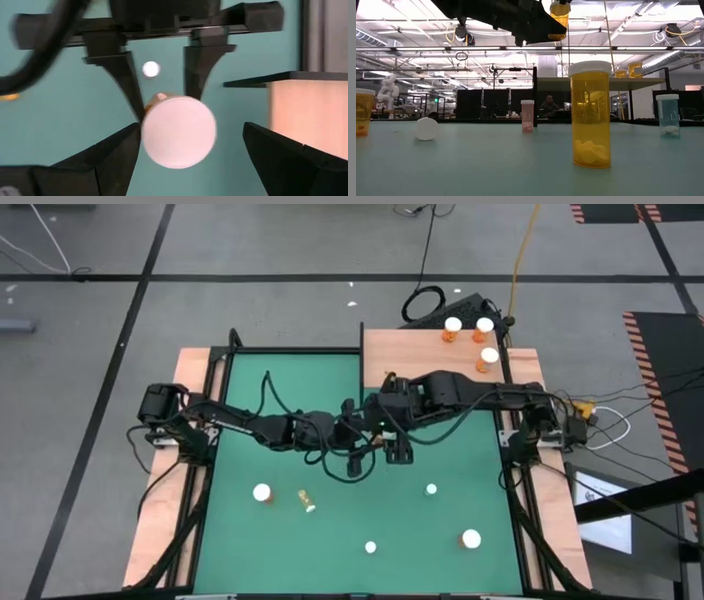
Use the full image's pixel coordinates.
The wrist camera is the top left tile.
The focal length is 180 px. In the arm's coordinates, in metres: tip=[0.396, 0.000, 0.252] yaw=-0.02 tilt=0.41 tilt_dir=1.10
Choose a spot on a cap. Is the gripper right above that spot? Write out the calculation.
Cap: pixel (179, 132)
Going straight down, the gripper lands at: (184, 124)
Offset right in the image ≈ -0.004 m
Offset up in the image ≈ -0.005 m
Image right, in the arm's axes = (cos(yaw), sin(yaw)) = (cos(-0.02), sin(-0.02)) = (1.000, -0.020)
Image up, in the arm's axes = (-sin(yaw), cos(yaw)) = (0.020, 1.000)
Move = offset right × image right + offset up × image up = -0.004 × (1.000, -0.020) + (-0.005) × (0.020, 1.000) = (-0.004, -0.005) m
Target = tip + move = (0.396, 0.000) + (-0.004, -0.005) = (0.392, -0.005) m
Distance to move = √((-0.004)² + (-0.005)²) = 0.006 m
Lined up (within 0.02 m)? 0.006 < 0.02, so yes
